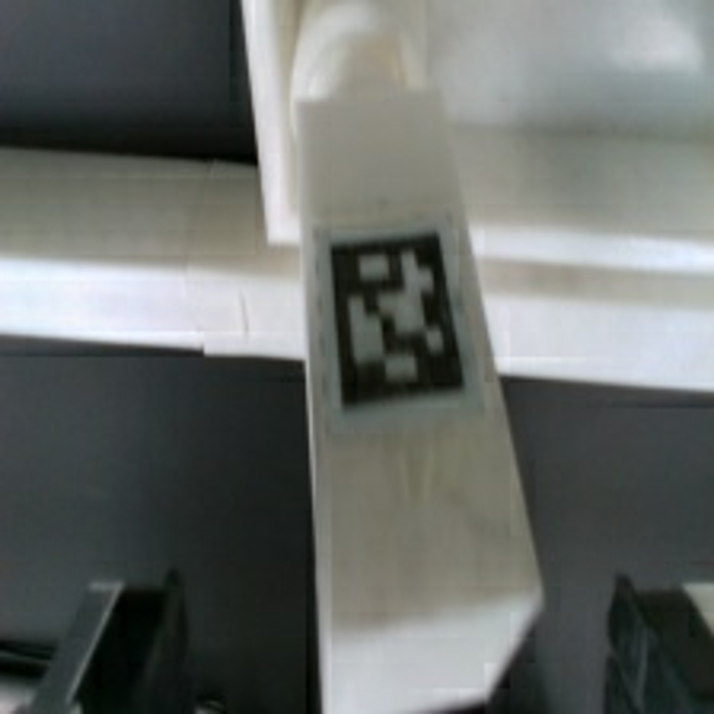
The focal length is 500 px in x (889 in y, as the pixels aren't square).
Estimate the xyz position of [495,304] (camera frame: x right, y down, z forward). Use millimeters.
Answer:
(40, -8, 150)

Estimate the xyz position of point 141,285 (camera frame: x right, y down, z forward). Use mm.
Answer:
(-67, -11, 153)

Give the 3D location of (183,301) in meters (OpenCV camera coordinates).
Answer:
(-0.055, -0.009, 0.155)

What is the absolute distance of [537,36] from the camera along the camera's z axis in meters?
0.14

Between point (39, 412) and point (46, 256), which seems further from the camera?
point (39, 412)

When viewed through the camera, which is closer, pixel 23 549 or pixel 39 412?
pixel 39 412

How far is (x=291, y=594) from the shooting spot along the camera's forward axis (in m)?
0.31

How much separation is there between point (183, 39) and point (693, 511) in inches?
10.20

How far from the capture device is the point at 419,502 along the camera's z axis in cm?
7.4

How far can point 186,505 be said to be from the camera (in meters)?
0.27

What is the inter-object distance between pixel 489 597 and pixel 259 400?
0.17 metres

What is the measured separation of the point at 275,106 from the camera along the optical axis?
0.12 m

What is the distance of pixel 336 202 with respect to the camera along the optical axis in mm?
94

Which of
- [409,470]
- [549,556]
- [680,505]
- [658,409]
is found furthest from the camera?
[549,556]

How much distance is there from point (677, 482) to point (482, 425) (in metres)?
0.21

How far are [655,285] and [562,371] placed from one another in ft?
0.10

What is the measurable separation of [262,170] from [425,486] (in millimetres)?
78

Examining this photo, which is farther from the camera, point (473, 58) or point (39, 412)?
point (39, 412)

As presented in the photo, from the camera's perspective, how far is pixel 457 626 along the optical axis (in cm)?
7.0

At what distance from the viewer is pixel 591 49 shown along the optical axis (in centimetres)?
14.2

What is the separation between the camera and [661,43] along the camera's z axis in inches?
5.52

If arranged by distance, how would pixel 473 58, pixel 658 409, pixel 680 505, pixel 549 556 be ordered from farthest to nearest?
pixel 549 556, pixel 680 505, pixel 658 409, pixel 473 58

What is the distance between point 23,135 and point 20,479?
0.14 m
